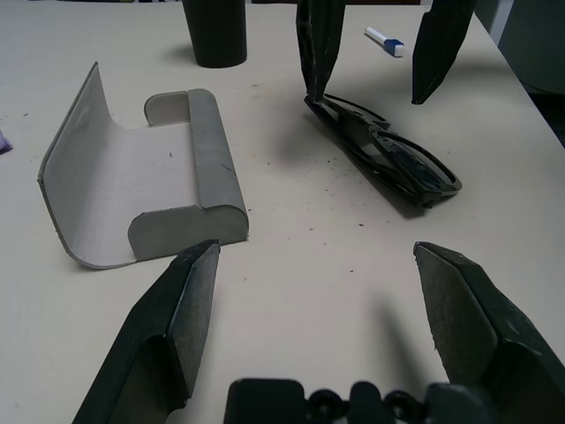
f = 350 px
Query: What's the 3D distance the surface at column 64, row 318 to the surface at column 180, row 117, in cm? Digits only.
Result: 17.8
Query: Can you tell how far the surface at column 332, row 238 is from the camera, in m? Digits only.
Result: 0.173
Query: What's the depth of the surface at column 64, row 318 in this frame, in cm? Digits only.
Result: 14.4
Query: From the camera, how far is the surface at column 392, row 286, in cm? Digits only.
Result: 14.9
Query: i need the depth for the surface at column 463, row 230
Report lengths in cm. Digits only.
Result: 17.3
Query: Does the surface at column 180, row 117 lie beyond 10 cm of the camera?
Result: Yep
